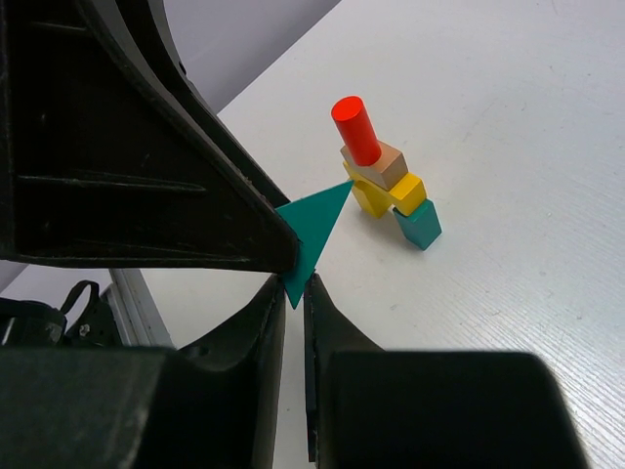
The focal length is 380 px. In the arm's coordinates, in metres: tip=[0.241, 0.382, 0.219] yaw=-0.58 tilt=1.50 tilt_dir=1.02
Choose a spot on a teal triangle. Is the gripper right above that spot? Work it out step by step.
Teal triangle: at (314, 228)
Where the gripper would land: (296, 282)
Gap right in the picture: about 0.018 m
Gap up in the picture: about 0.007 m
Picture right, in the arm's axes = (cos(yaw), sin(yaw)) = (cos(-0.58), sin(-0.58)) = (0.836, -0.548)
Picture up, in the arm's axes = (-sin(yaw), cos(yaw)) = (0.548, 0.836)
Move = gap right * picture right + gap up * picture up = 0.018 * (0.836, -0.548) + 0.007 * (0.548, 0.836) = (0.019, -0.004) m
New position = tip + move = (0.241, 0.382) + (0.019, -0.004) = (0.260, 0.378) m
Length of the move = sqrt(0.019^2 + (-0.004)^2) = 0.019 m
Lined up (within 0.02 m)? 0.019 < 0.02, so yes
